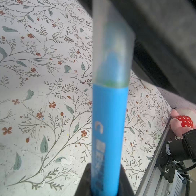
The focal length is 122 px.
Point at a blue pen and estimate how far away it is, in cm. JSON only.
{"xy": [109, 127], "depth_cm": 5.2}
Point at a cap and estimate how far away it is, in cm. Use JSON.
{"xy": [111, 48], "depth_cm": 4.4}
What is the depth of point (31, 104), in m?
0.257
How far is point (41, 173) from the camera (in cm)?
21.4
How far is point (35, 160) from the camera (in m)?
0.218
